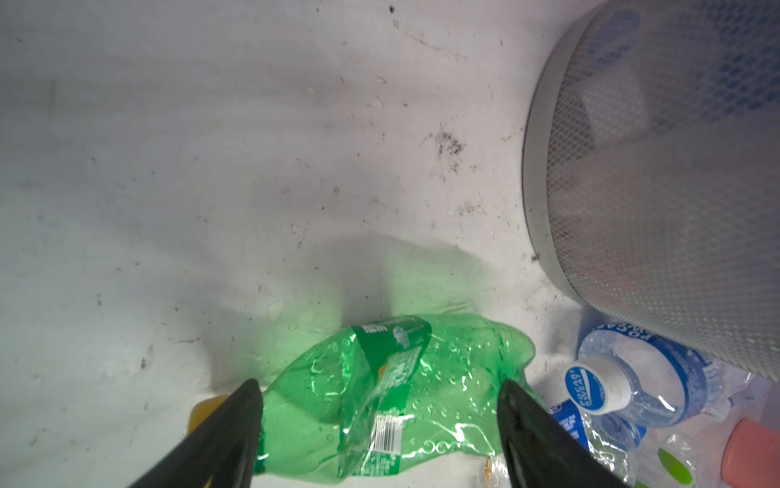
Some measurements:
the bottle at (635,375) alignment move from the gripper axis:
165 mm right; 65 mm down
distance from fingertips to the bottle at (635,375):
187 mm
